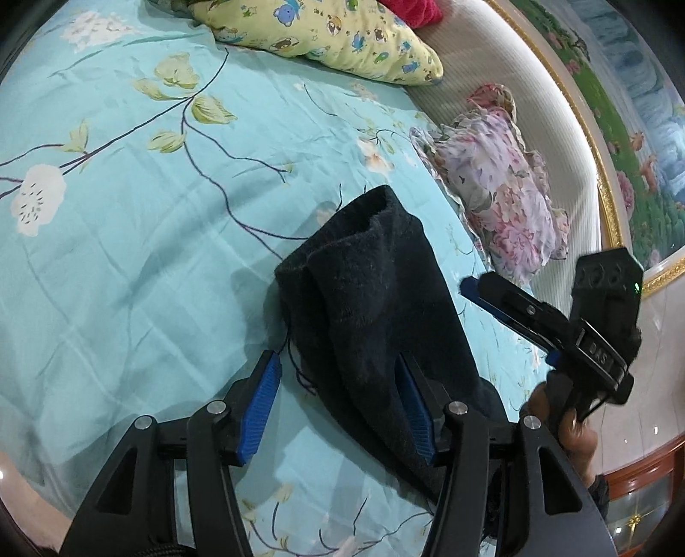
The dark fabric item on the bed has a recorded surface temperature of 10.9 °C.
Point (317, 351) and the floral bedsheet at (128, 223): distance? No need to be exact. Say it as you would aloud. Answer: ninety-eight millimetres
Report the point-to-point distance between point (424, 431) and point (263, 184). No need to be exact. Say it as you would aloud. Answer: one hundred forty-two millimetres
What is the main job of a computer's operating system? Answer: It manages the computer's hardware and lets other programs run on it.
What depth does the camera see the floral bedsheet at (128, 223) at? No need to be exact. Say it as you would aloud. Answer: seventy-nine millimetres
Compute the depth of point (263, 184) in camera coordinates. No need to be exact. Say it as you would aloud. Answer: one hundred thirty-seven millimetres
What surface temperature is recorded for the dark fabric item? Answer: The recorded surface temperature is 10.9 °C.
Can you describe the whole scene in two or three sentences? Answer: A dark piece of fabric lies on a bed covered with a light blue sheet printed with branches, leaves and pale flowers. Black gripper fingers with blue pads are in the foreground, and a hand holds a similar device at the right. Patterned pillows, a pale headboard and a colourful gold-framed picture are in the background.
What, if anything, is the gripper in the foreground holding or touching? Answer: Dark fabric, between its open fingers
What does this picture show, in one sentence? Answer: A gripper with black and blue fingers reaches toward a dark piece of fabric on a bed, while a hand holds another gripper device on the right.
